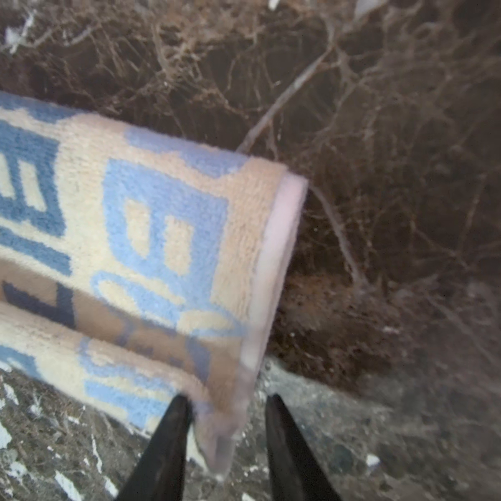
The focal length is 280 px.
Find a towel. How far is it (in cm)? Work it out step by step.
Location: (83, 242)
Edge pixels: (3, 360), (71, 108)
Apparent size = sqrt((71 - 3)^2 + (360 - 108)^2) = 261 px
Actual size ≈ 9.6 cm
Distance from the camera = focal length * actual size / apparent size = 280 * 9.6 / 261 = 10.3 cm
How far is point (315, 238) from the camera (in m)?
0.095
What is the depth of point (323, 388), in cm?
10.6
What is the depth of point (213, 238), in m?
0.079
